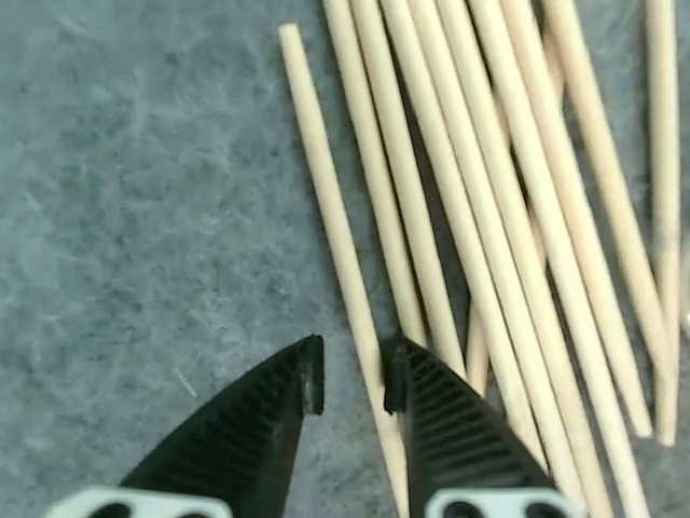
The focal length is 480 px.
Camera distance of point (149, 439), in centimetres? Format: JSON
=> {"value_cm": 12.5}
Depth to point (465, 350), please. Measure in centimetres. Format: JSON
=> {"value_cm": 12.7}
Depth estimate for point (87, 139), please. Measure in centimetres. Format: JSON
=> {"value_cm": 11.5}
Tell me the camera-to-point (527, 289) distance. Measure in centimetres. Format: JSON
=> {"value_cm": 12.1}
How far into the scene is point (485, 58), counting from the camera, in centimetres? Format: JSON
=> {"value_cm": 11.5}
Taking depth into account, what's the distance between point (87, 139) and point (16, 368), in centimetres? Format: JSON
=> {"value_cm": 6.0}
